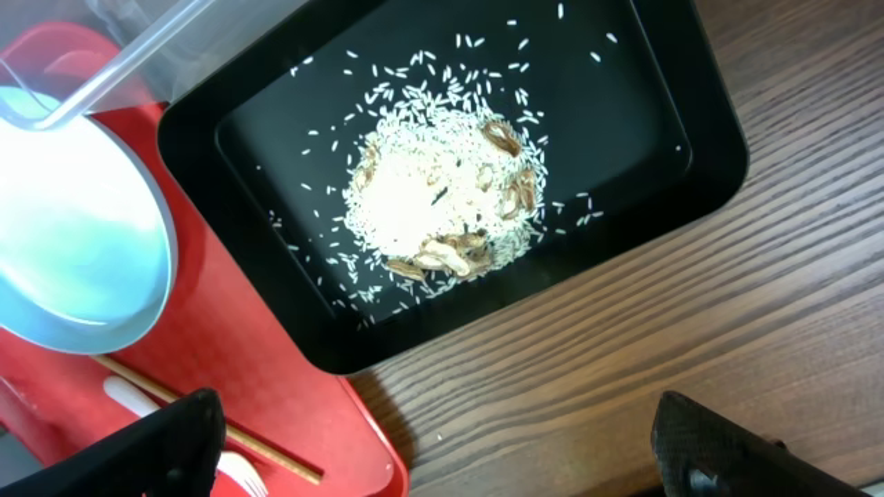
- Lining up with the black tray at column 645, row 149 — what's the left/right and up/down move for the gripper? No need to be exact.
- 12 cm to the right / 2 cm up
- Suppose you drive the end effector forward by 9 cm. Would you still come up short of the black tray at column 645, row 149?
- yes
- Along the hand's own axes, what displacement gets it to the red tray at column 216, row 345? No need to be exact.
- 17 cm to the left / 14 cm down / 20 cm forward
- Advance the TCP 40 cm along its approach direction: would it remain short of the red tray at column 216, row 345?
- no
